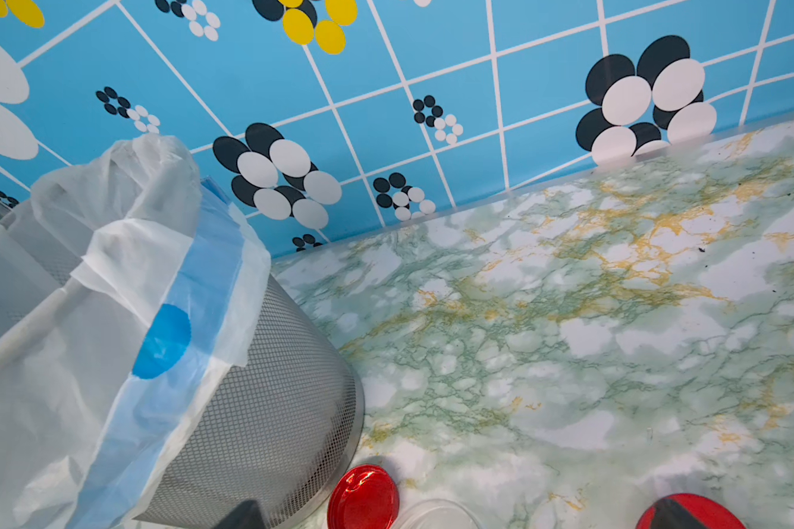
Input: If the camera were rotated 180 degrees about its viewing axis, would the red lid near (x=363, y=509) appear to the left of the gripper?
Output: no
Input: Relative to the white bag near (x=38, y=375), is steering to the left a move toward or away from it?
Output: toward
